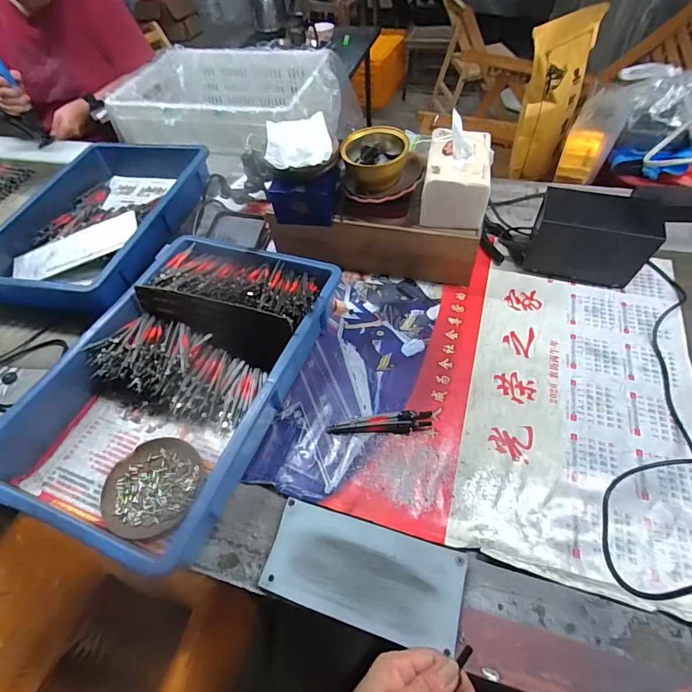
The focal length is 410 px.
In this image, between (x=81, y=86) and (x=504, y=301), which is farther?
(x=81, y=86)

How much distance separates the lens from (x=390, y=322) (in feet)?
2.078

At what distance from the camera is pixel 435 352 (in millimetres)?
594

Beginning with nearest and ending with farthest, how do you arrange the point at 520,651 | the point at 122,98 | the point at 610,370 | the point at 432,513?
the point at 520,651
the point at 432,513
the point at 610,370
the point at 122,98

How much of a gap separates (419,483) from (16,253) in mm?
821

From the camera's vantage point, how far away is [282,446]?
51.7cm

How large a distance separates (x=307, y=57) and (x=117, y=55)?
526 mm

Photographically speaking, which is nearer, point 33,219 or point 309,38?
point 33,219

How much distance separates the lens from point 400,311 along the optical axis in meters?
0.648

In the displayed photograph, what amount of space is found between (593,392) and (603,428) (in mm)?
53

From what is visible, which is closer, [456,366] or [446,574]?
[446,574]

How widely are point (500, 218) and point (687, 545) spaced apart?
0.554 meters

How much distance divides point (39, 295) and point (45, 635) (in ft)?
1.906

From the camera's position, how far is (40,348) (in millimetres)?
651

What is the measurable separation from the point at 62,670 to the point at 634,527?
92.4 centimetres

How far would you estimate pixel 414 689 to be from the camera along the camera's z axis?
30.5cm

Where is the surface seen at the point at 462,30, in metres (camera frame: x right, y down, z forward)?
(0.618, -1.669, 2.164)

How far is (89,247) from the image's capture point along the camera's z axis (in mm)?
725

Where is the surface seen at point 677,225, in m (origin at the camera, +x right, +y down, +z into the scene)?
(0.622, -0.227, 0.767)

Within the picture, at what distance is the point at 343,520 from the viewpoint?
0.451 meters

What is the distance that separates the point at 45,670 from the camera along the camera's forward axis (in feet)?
2.319

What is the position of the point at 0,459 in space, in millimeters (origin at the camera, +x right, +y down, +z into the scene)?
(-401, 132, 475)

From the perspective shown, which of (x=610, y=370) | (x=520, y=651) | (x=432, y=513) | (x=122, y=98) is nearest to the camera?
(x=520, y=651)
